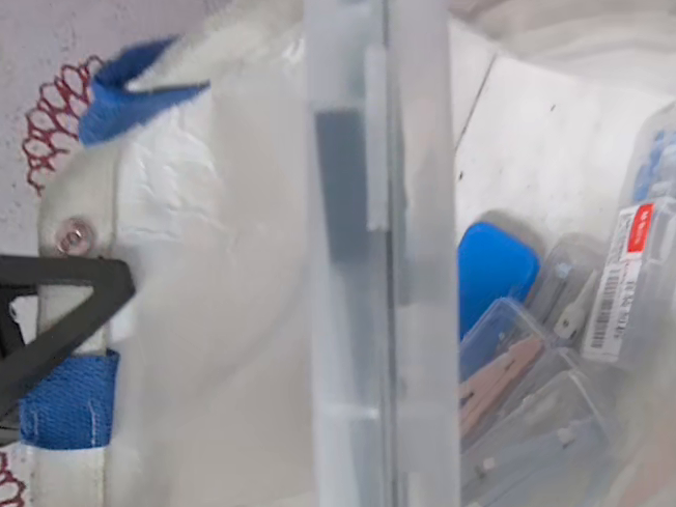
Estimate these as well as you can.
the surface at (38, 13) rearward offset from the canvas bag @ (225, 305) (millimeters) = 360
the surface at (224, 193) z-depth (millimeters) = 307
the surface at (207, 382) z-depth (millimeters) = 306
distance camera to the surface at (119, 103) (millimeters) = 306
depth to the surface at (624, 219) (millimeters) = 274
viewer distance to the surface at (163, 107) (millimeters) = 305
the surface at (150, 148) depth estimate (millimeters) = 308
